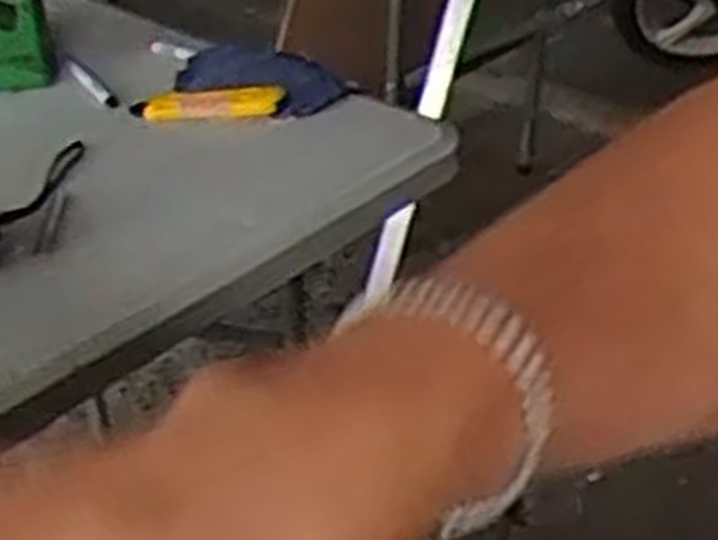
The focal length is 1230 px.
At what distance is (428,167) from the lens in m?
1.060

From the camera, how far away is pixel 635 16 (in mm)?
2843

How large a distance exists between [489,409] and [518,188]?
2527mm

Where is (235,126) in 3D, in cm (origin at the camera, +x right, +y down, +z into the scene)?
(-11.3, -13.1, 112.2)

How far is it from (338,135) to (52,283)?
30.5 centimetres

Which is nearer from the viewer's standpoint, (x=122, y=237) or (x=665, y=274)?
(x=665, y=274)

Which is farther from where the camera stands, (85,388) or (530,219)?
(85,388)

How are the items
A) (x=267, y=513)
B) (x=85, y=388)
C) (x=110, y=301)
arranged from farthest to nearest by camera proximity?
(x=110, y=301) > (x=85, y=388) > (x=267, y=513)

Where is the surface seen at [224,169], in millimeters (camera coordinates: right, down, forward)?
(-117, -87, 1064)

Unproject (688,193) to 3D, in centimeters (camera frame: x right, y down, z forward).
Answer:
(7.3, -1.7, 27.8)

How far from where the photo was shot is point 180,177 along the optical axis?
1.046m

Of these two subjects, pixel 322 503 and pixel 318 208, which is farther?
pixel 318 208

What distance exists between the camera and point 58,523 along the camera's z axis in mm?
204

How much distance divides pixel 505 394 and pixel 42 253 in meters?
0.746

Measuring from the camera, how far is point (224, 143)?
3.628 feet

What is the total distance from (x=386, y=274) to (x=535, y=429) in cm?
161.1

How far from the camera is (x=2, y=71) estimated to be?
47.56 inches

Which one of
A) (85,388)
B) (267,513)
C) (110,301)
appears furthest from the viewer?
(110,301)

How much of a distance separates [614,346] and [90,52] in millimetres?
1066

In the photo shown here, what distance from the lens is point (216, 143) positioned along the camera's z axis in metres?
1.104

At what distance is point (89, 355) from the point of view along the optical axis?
83.2 centimetres

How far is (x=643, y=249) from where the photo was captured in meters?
0.269

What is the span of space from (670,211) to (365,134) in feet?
2.754
